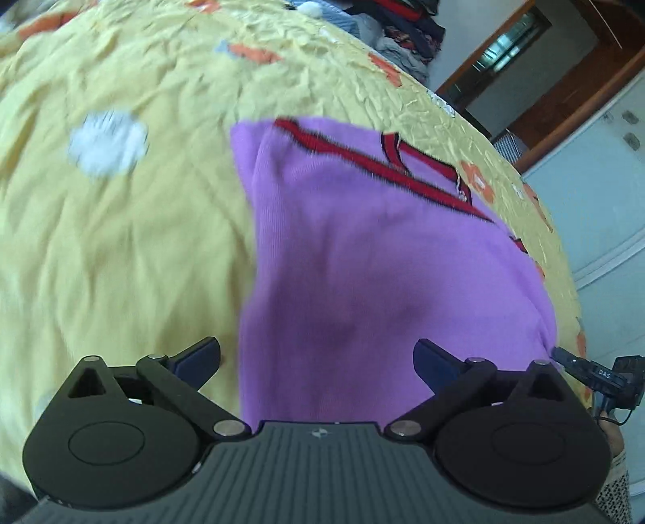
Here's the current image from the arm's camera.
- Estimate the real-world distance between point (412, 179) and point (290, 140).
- 0.155 metres
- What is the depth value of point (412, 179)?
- 0.318 metres
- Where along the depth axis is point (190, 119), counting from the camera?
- 0.210 metres
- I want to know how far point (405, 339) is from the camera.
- 0.214 metres
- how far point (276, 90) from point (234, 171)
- 0.145 metres
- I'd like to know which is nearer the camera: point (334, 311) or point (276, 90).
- point (334, 311)
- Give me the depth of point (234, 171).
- 0.212 metres
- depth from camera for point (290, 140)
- 0.233 metres
